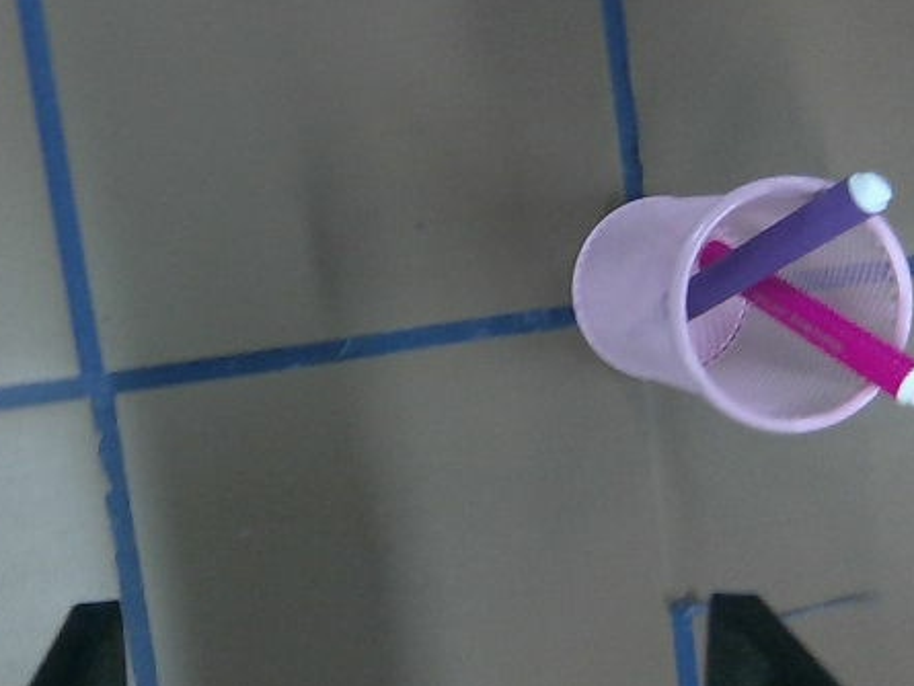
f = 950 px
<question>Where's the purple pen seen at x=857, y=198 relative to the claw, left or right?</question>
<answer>right</answer>
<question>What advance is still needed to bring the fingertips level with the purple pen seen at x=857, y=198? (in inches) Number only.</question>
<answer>6.4</answer>
